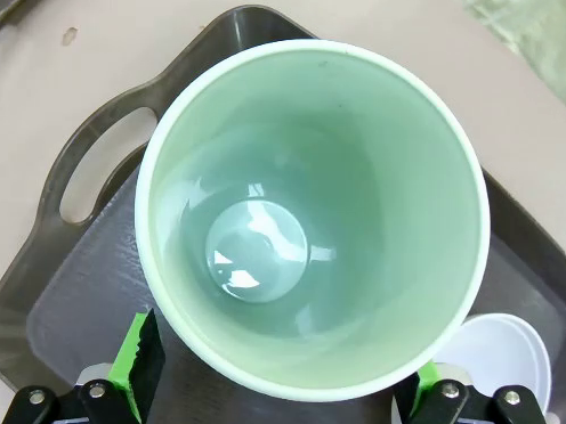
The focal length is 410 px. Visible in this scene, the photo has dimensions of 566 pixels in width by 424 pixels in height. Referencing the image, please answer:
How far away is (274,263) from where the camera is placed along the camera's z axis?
22.6cm

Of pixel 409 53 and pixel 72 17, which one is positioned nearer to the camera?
pixel 72 17

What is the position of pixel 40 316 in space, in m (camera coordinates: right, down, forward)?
(-0.150, 0.066, 0.223)

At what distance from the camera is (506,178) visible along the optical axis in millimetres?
297

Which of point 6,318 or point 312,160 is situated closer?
point 312,160

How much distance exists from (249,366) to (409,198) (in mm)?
74

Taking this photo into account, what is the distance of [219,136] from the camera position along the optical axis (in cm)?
13.2

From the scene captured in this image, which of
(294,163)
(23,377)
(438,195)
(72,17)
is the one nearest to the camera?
(438,195)

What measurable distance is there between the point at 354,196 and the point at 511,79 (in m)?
0.253

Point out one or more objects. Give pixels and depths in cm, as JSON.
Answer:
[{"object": "whitish bowl", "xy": [492, 363], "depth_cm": 24.7}]

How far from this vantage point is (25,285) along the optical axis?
0.214 m

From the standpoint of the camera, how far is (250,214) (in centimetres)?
22.4

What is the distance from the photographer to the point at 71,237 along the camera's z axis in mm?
230

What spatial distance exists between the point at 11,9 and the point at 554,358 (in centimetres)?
51.8

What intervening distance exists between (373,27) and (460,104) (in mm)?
90

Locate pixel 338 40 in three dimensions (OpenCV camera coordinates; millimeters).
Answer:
(41, -126, 287)

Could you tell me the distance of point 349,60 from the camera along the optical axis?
0.345ft

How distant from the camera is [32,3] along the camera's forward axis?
9.94 inches
